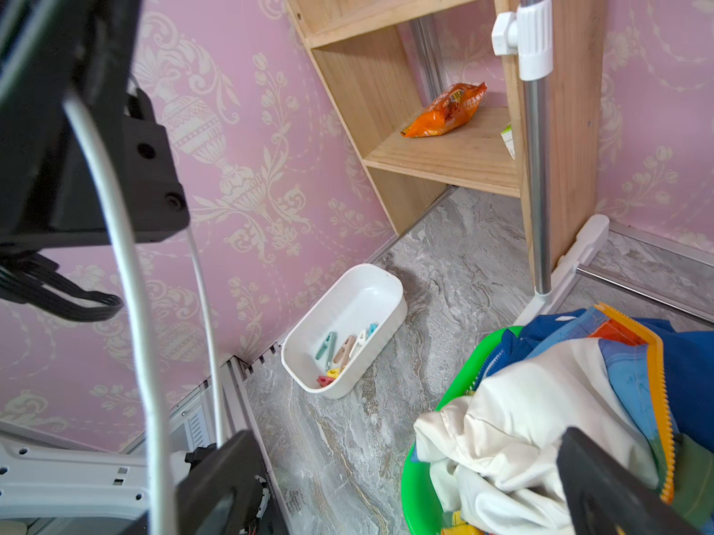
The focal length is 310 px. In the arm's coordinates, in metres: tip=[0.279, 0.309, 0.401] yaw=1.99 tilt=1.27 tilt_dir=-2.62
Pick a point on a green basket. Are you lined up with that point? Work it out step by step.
Green basket: pixel (422, 510)
Spot straight below the gripper: below the image
Error right in the image: about -0.076 m
Error up in the image: about 0.037 m
Image right, in the arm's axes = (cos(yaw), sin(yaw)) = (cos(1.99), sin(1.99)) = (-0.407, 0.913)
Image up, in the arm's axes = (-sin(yaw), cos(yaw)) = (-0.913, -0.407)
Move = error right * image right + error up * image up = -0.076 * (-0.407, 0.913) + 0.037 * (-0.913, -0.407) = (-0.003, -0.084) m
Target = tip + move = (0.279, 0.309) + (-0.003, -0.084) = (0.276, 0.225) m
Distance to move = sqrt((-0.003)^2 + (-0.084)^2) = 0.084 m
Lined up (within 0.02 m)? 0.084 >= 0.02, so no
